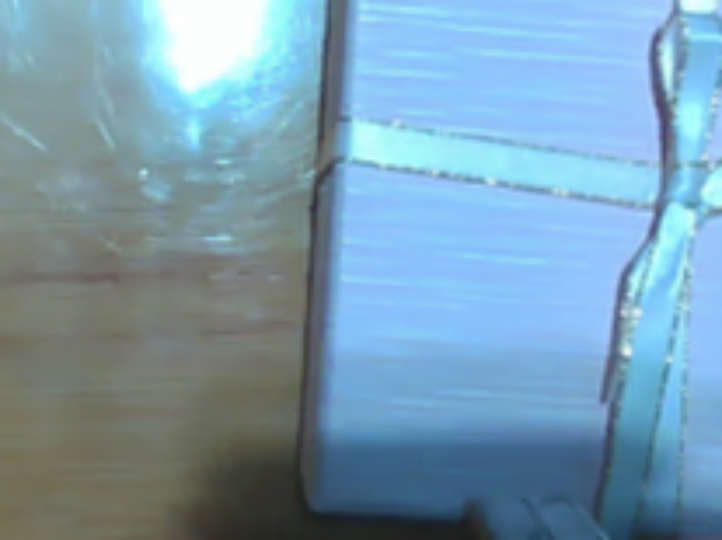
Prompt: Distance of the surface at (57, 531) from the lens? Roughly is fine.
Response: ~16 inches

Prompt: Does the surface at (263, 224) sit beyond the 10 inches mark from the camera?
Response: Yes

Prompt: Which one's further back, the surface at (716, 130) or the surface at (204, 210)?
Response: The surface at (204, 210)

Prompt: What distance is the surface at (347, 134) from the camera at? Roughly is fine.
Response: ~13 inches

